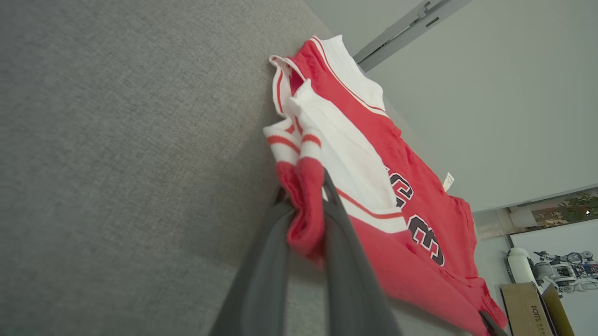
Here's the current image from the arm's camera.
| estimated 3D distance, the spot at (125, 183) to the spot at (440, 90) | 34.9 inches |
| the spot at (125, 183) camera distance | 4.2 inches |
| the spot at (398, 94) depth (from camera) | 31.4 inches |
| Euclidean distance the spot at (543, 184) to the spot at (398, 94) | 30.6 inches |
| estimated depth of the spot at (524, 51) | 24.1 inches |
